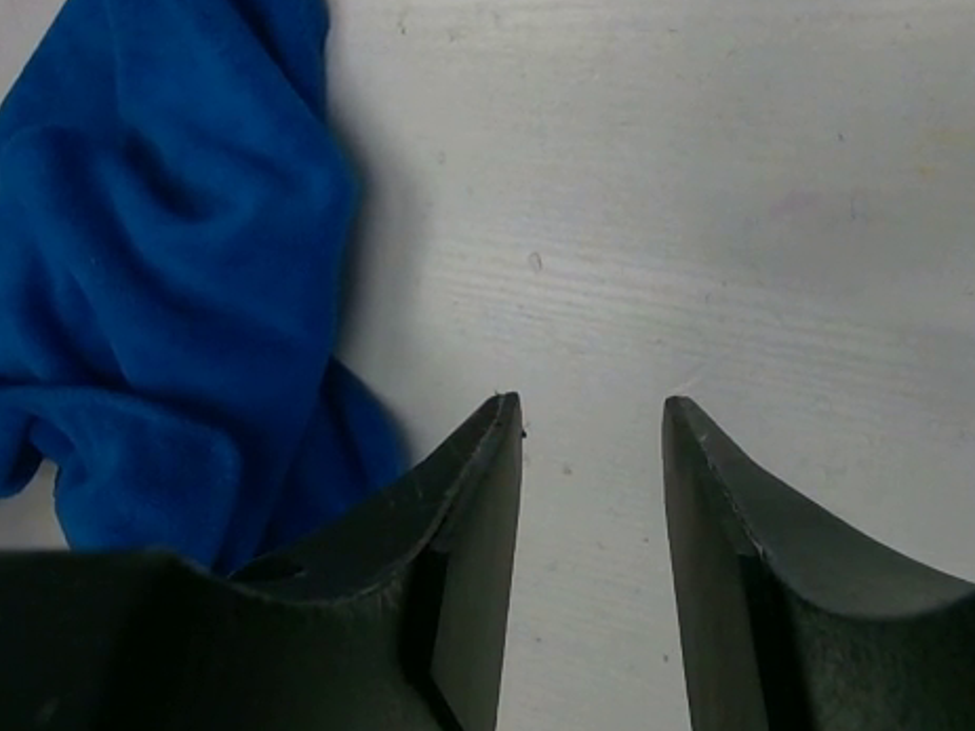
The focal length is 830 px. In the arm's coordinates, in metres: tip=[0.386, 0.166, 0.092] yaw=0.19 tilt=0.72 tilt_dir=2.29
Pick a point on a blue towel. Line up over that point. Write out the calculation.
Blue towel: pixel (158, 281)
Spot straight below the gripper: (715, 309)
Error right in the image ≈ -0.149 m
Error up in the image ≈ 0.003 m
Image right, in the arm's axes = (cos(yaw), sin(yaw)) = (cos(0.19), sin(0.19)) = (0.982, 0.189)
Image up, in the arm's axes = (-sin(yaw), cos(yaw)) = (-0.189, 0.982)
Move = error right × image right + error up × image up = -0.149 × (0.982, 0.189) + 0.003 × (-0.189, 0.982) = (-0.147, -0.025) m
Target = tip + move = (0.386, 0.166) + (-0.147, -0.025) = (0.239, 0.141) m
Distance to move = √((-0.147)² + (-0.025)²) = 0.149 m
Lined up before moving (within 0.02 m)? 0.149 ≥ 0.02, so no
